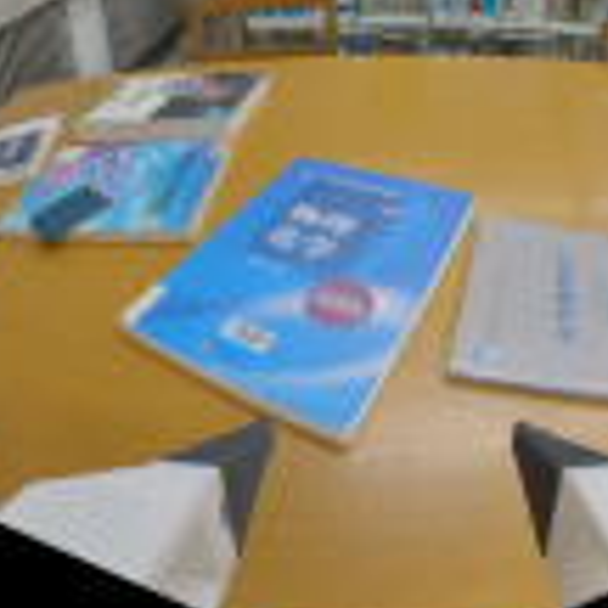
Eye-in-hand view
<question>Looking at this photo, would you say pixel (492, 408) is nearer to the camera than pixel (577, 8)?</question>
<answer>Yep</answer>
<question>the big blue book @ (306, 289) or the teal booklet @ (132, 188) nearer to camera</question>
<answer>big blue book</answer>
<question>Tell me how far into the scene the blue card holder @ (70, 216) sits, measured from the camera. Measure in metres.</question>
<answer>0.479</answer>
<question>Quick one: depth of pixel (453, 357) (metres)?</question>
<answer>0.336</answer>
